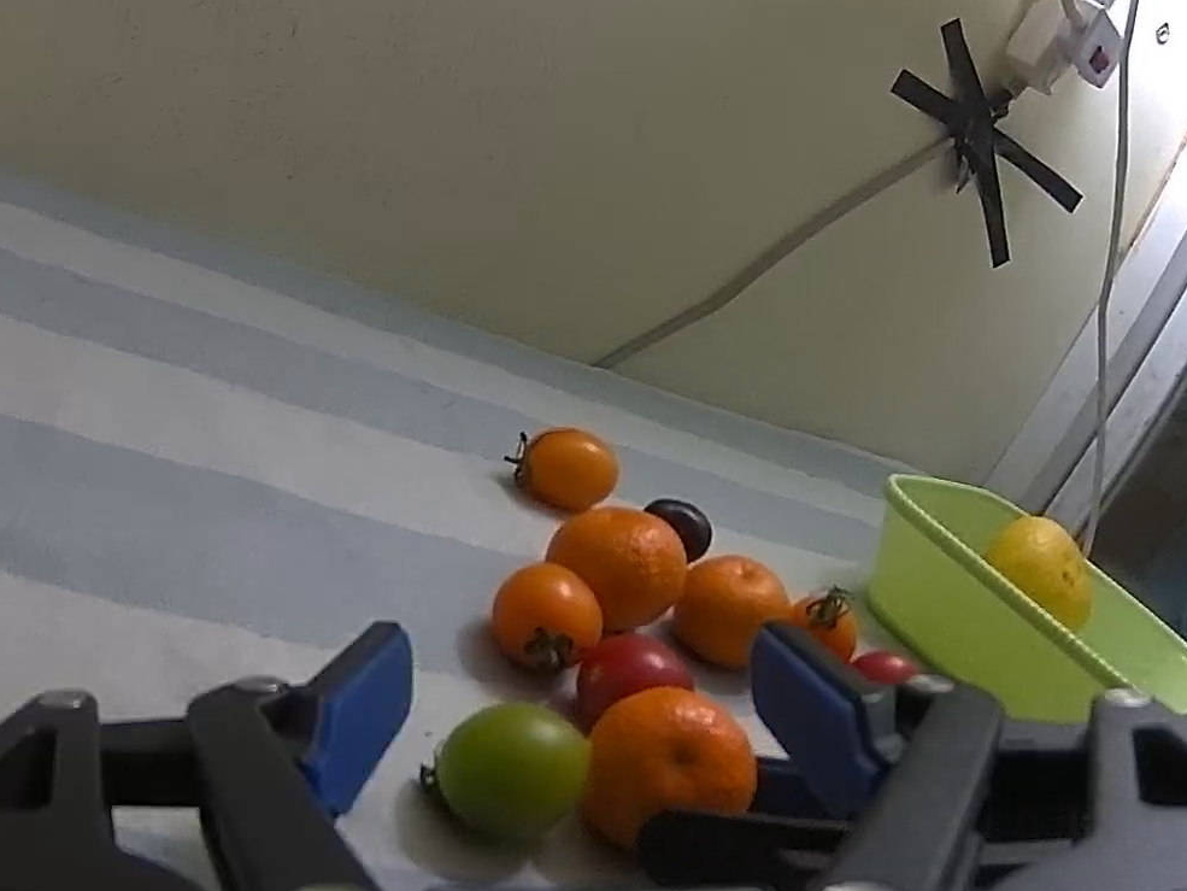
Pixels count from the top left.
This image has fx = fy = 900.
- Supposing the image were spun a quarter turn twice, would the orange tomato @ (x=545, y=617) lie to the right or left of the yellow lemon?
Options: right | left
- right
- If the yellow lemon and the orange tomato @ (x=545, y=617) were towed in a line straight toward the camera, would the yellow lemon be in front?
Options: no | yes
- no
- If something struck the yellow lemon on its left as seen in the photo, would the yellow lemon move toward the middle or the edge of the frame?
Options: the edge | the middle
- the edge
